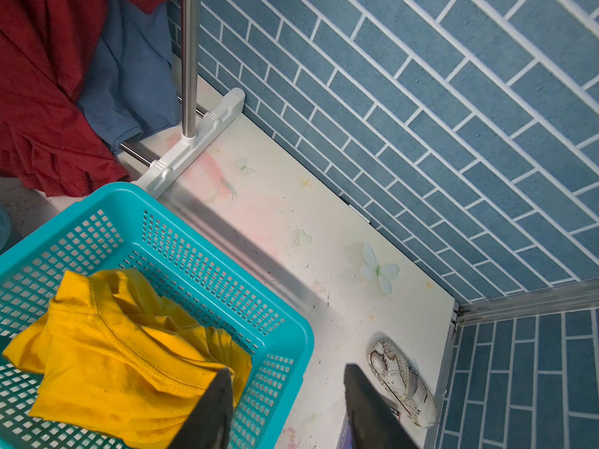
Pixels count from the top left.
Moving straight along its axis, the tool tip reaches the level of the cloth at (128,360) after 12.3 centimeters.
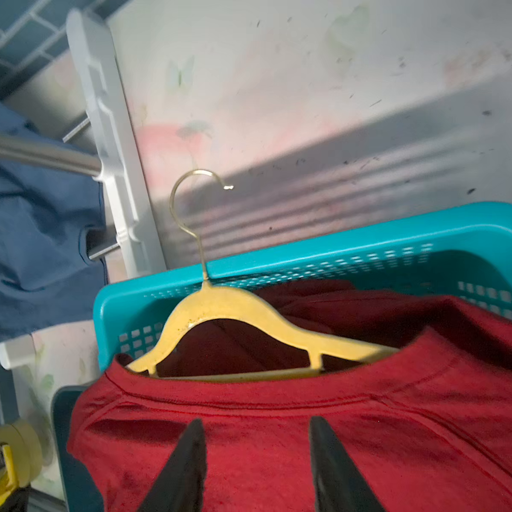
Moving straight along its axis, the tool tip reaches the level of the cloth at (475,422) after 3.8 centimeters.
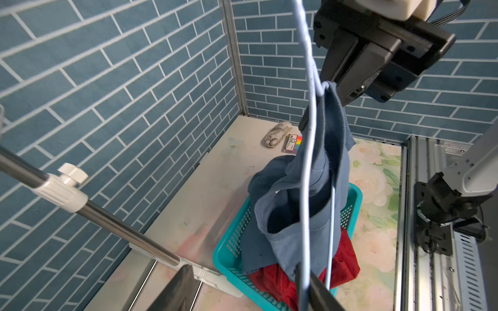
Moving straight along its axis, the tool tip reaches the level of the basket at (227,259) after 22.8 centimeters.
